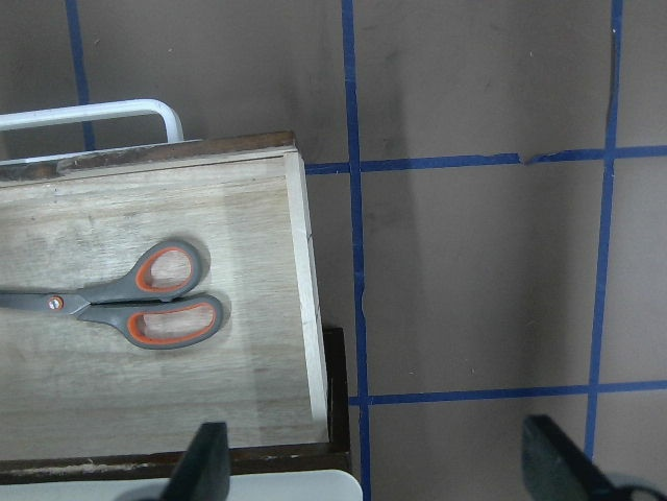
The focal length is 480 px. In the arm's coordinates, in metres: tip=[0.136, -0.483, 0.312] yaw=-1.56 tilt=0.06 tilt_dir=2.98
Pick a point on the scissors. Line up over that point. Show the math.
Scissors: at (138, 303)
Spot straight below the gripper: (352, 260)
Error right in the picture: about -0.161 m
Error up in the picture: about -0.008 m
Picture right, in the arm's axes = (cos(yaw), sin(yaw)) = (cos(-1.56), sin(-1.56)) = (0.011, -1.000)
Picture up, in the arm's axes = (-sin(yaw), cos(yaw)) = (1.000, 0.011)
Move = error right * picture right + error up * picture up = -0.161 * (0.011, -1.000) + (-0.008) * (1.000, 0.011) = (-0.010, 0.161) m
Target = tip + move = (0.136, -0.483) + (-0.010, 0.161) = (0.126, -0.322) m
Distance to move = sqrt((-0.010)^2 + 0.161^2) = 0.161 m
Lined up before moving (within 0.02 m)? 0.161 >= 0.02, so no
